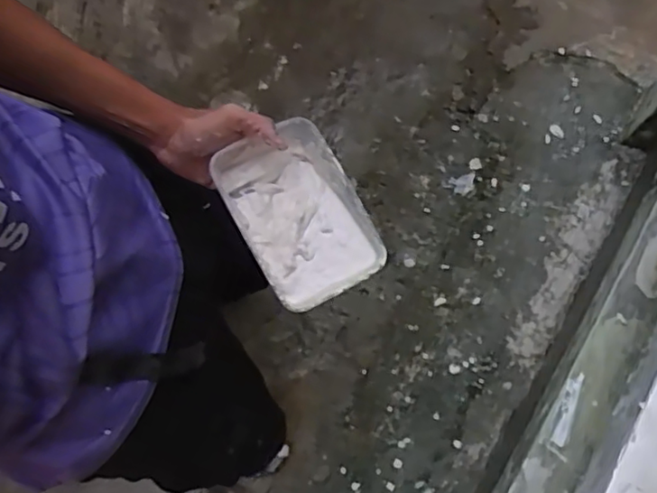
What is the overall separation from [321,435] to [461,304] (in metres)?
0.446

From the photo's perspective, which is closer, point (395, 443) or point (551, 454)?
point (551, 454)

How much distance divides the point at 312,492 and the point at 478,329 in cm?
52.7

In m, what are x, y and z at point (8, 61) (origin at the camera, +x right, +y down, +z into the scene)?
(-0.269, -0.155, 0.515)

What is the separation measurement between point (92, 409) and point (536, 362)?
110.9 centimetres

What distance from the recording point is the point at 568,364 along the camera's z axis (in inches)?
36.94

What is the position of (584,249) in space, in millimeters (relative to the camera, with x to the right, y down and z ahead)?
(613, 8, 1466)

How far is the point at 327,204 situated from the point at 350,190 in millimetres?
30

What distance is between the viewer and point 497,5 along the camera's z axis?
1715 mm

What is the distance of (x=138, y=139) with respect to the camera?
579mm

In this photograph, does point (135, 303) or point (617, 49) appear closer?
point (135, 303)

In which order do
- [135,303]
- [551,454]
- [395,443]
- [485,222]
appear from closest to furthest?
[135,303]
[551,454]
[395,443]
[485,222]

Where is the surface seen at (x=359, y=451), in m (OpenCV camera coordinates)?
(0.070, 0.461, 1.374)

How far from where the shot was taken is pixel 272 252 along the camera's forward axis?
1.938 feet

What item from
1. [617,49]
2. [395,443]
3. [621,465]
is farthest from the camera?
[617,49]

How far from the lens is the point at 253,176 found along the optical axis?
60.9cm

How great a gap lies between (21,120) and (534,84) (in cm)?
143.3

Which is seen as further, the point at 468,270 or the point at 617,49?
the point at 617,49

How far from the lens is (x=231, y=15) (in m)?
1.647

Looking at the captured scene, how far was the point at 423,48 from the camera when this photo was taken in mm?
1647

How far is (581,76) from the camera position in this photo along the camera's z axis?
1.697 meters

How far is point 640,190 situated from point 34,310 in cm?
142.3

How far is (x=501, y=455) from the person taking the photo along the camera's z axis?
1343 millimetres
